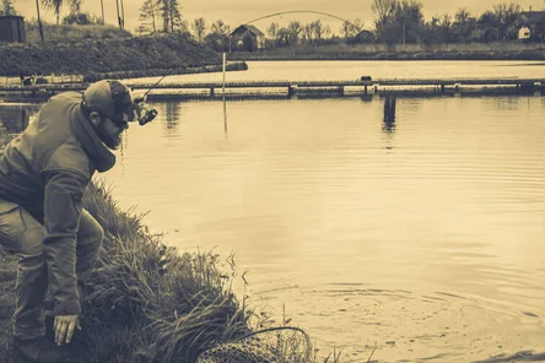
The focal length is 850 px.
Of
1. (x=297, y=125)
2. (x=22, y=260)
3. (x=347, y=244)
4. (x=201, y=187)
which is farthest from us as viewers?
(x=297, y=125)

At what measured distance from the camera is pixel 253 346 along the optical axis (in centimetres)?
601

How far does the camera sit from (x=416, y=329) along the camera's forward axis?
9.11 metres

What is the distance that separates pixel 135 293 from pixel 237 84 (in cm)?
5109

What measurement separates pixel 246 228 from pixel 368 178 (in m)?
6.67

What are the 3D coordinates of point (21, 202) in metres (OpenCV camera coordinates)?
(-1.81, 0.16, 6.16)

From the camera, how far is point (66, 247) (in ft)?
18.9

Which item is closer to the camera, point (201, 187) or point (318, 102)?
point (201, 187)

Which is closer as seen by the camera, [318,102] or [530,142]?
[530,142]

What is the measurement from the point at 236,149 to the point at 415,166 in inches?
291

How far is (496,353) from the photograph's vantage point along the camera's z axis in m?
8.41

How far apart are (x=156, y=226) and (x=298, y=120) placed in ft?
79.3

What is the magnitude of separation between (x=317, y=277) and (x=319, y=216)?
4.57 metres

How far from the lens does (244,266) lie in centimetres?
1202

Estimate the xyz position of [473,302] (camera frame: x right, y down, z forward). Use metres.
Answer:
(2.44, 1.47, 10.25)

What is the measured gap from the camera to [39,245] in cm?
603

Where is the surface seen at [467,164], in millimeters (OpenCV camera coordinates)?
(5329, -454, 23158)

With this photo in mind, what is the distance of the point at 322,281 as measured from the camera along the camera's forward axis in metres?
11.2

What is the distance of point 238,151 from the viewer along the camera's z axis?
2775cm

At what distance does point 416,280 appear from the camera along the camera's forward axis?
11.4 m

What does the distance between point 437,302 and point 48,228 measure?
19.1 ft

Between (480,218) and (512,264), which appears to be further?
(480,218)

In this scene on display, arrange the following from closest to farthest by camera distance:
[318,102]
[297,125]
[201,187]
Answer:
[201,187] < [297,125] < [318,102]
